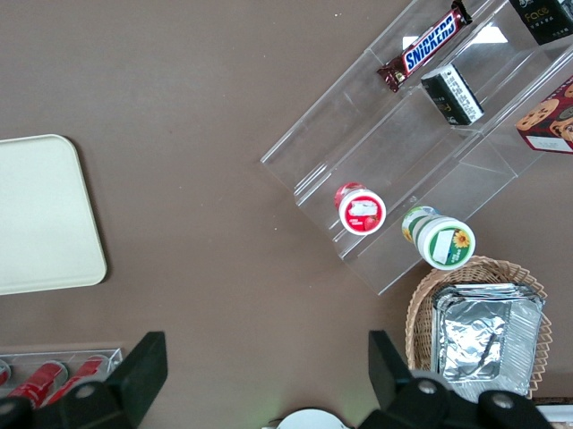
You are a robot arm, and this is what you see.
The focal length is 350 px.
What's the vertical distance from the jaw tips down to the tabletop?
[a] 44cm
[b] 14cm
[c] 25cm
a
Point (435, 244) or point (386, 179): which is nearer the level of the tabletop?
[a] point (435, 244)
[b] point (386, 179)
b
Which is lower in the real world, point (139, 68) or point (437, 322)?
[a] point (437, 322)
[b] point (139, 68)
b
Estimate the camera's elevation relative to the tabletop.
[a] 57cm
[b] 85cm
a
